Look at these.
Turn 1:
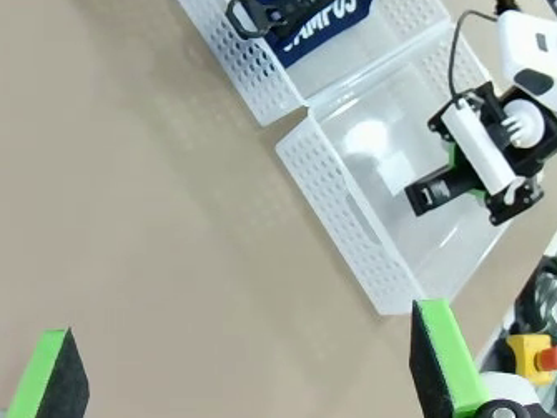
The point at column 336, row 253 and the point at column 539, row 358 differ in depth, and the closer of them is the point at column 336, row 253.
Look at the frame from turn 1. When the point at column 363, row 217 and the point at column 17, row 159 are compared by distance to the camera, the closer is the point at column 17, row 159.
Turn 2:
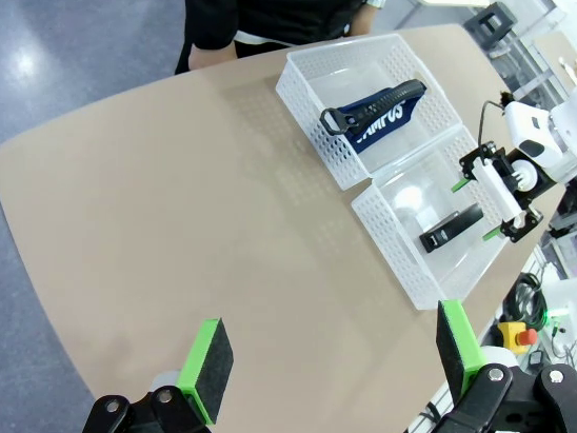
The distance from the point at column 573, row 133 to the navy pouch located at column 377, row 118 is 28 cm.
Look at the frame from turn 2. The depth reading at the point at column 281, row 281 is 47 cm.
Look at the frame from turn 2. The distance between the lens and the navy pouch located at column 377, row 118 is 54 cm.
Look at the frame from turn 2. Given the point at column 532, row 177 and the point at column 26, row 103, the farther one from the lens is the point at column 26, row 103.
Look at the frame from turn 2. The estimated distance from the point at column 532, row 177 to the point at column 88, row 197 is 53 cm.
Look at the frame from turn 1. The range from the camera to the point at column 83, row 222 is 44 cm.
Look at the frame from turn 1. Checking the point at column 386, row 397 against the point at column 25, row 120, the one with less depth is the point at column 25, row 120.
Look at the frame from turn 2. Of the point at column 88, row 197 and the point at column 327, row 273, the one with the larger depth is the point at column 327, row 273.
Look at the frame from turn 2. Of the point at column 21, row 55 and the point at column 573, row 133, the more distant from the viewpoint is the point at column 21, row 55.
